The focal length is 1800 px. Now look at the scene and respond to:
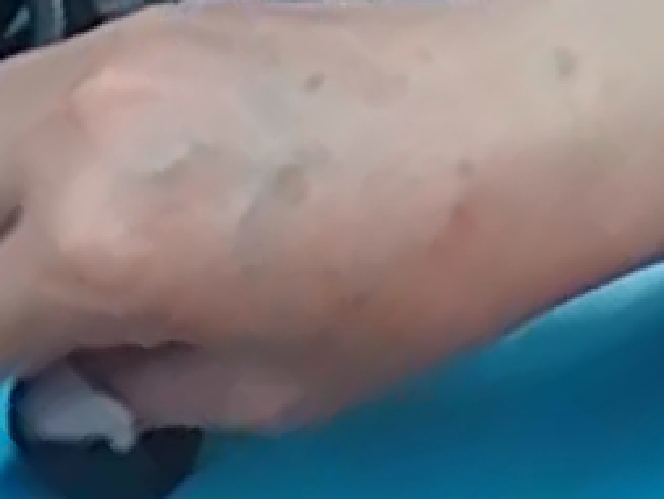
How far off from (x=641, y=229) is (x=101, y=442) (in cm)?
11.8

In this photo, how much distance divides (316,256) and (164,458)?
8.0cm

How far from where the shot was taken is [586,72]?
0.290m

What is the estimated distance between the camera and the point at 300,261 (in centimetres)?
28.6

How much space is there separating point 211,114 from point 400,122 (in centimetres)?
3.0

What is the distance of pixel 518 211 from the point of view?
0.285m

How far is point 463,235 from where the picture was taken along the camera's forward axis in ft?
0.938

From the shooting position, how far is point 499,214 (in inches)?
11.22

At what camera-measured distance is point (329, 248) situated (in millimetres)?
286

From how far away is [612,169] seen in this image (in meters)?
0.284

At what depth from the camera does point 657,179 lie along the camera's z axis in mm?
284

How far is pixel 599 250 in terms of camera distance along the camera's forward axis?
0.940 ft

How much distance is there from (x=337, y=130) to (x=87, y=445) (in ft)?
0.309

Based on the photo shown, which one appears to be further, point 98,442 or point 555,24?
point 98,442

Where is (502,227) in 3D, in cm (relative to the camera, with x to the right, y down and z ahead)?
(2.7, -0.3, 28.5)

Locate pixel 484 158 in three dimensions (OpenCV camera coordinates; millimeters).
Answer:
(24, -14, 285)

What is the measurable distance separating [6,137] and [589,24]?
0.097 metres

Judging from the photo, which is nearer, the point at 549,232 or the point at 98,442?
the point at 549,232

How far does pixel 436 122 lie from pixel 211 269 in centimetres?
4.3

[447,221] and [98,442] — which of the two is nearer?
[447,221]

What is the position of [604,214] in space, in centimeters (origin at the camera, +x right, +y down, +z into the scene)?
(4.3, -0.6, 28.5)
